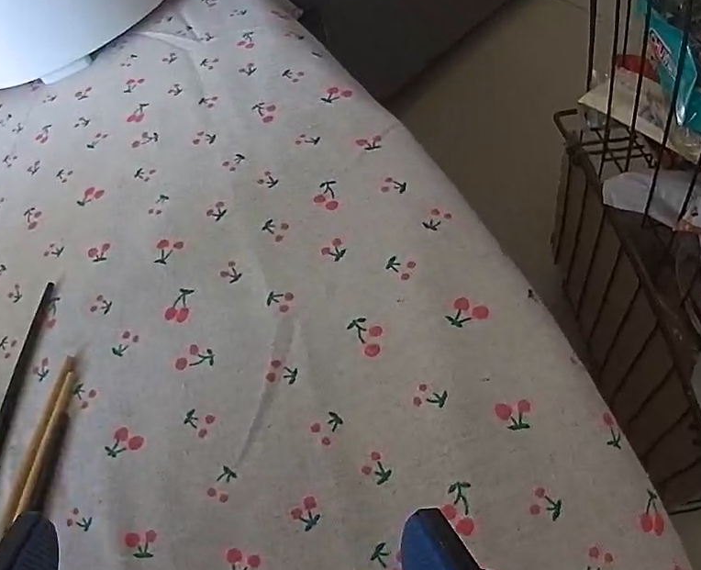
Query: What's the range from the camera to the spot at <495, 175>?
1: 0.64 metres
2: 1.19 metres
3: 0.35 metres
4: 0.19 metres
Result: 1
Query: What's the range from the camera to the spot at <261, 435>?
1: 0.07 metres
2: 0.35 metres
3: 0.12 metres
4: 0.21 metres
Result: 4
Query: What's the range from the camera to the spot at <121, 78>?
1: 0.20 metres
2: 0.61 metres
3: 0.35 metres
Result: 3
